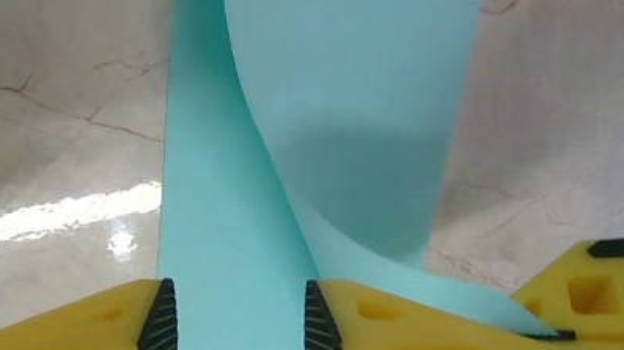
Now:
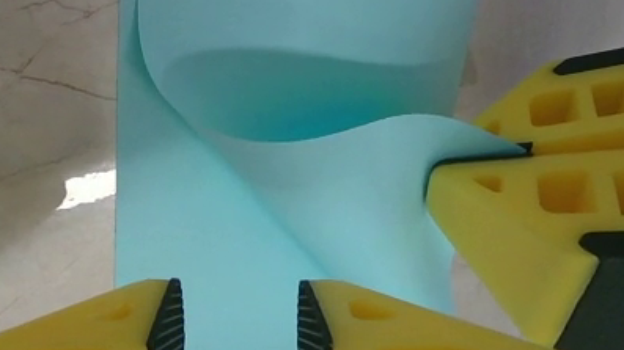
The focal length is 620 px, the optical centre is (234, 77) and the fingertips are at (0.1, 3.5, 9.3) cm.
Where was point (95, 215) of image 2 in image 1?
[142, 241]
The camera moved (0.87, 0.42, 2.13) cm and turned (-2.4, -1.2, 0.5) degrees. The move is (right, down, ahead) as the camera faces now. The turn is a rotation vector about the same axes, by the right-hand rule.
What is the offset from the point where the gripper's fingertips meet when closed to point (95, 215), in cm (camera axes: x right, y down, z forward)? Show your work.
Match in image 1: (142, 241)
Lens distortion: small
Corrected for the turn = (142, 241) rotated by (2.4, 1.2, -0.5) degrees = (157, 214)
Shift in x = 157 - 95 = 62 px
Pixels from centre = 157 - 234 = -77 px
Depth = (focal length × move right - pixels from centre × move ahead) / shift = (620 × 0.87 - (-77) × 2.13) / 62 = (539.4 - (-164.01)) / 62 = 703.41 / 62 = 11.3 cm
Right of the camera = (x - centre x) × depth / focal length = (95 - 234) × 11.3 / 620 = -2.5 cm
Down from the camera = (y - centre y) × depth / focal length = (215 - 77) × 11.3 / 620 = 2.5 cm
Offset = (right, down, depth) - fingertips = (-2.5, 2.5, 11.3) - (0.1, 3.5, 9.3) = (-2.6, -1.0, 2.0) cm
Would the fingertips close on that exact spot? no
